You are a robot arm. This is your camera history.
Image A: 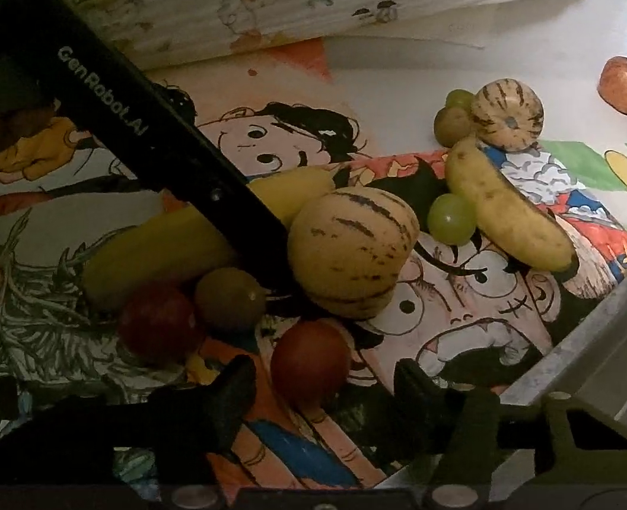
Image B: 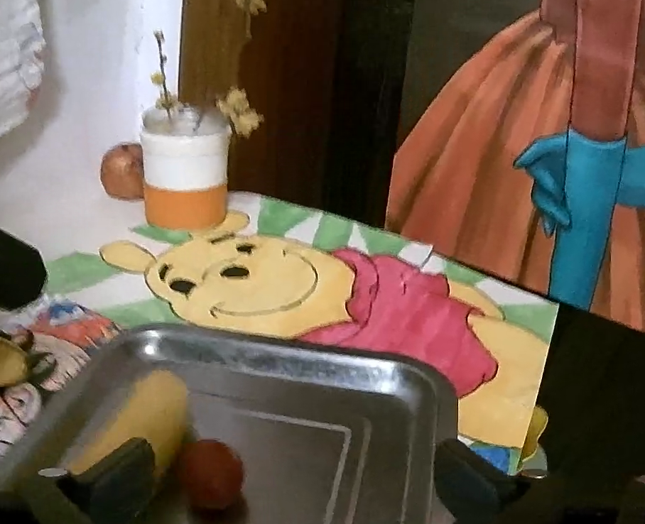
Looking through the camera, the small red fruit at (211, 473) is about 199mm away.
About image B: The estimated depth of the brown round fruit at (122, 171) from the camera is 506mm.
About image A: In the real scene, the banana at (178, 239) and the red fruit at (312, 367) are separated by 71mm, point to point.
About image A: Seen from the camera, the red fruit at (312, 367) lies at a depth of 149mm.
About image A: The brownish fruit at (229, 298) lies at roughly 163mm from the camera.
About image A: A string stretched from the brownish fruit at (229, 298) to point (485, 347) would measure 109mm.
